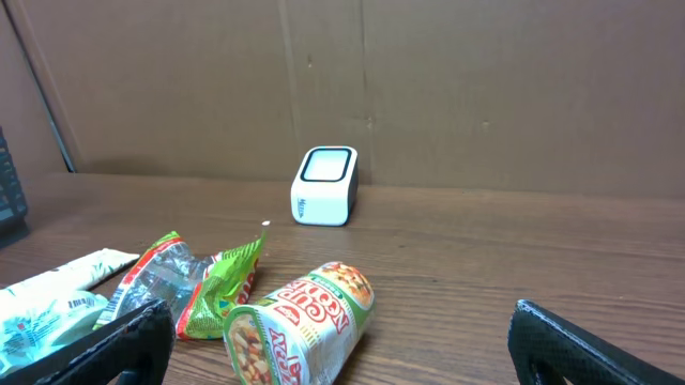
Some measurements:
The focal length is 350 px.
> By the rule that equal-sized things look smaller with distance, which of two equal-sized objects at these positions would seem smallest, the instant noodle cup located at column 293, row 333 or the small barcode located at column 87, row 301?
the small barcode
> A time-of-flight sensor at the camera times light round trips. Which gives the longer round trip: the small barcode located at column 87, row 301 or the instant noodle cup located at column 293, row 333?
the small barcode
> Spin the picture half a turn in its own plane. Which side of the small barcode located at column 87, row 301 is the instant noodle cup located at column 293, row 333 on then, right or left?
left
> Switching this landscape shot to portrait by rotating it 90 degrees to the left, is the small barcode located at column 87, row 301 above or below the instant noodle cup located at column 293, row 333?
below
